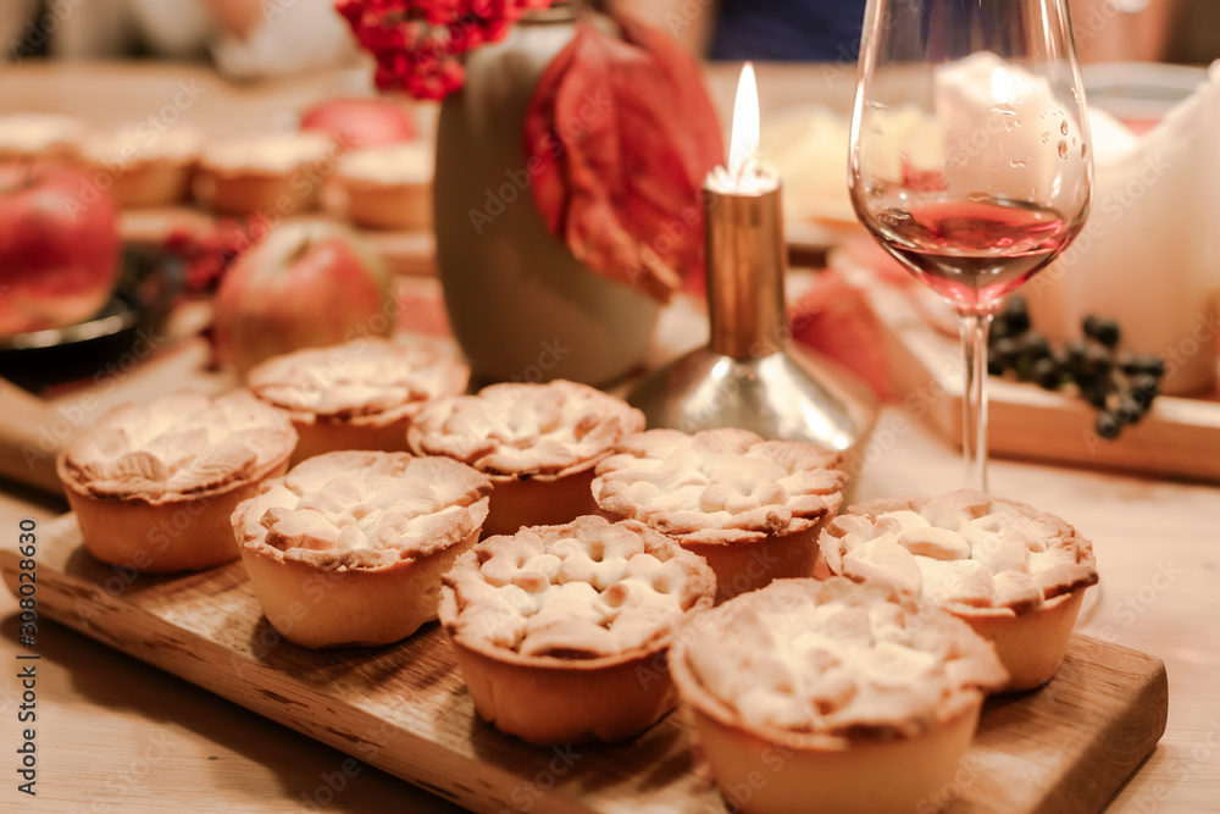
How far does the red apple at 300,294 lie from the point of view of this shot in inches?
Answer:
27.7 inches
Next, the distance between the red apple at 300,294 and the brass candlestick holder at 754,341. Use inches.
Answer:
7.9 inches
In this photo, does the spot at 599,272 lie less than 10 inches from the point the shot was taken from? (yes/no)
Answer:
No
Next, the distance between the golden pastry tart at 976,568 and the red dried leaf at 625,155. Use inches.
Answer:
9.3 inches
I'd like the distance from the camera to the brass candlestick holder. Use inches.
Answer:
23.9 inches
